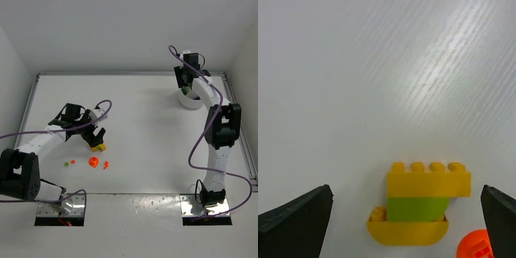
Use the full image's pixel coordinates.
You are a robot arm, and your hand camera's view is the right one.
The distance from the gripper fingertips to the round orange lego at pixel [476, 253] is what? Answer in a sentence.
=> Measured from the fingertips, the round orange lego at pixel [476, 253] is 11.0 cm away.
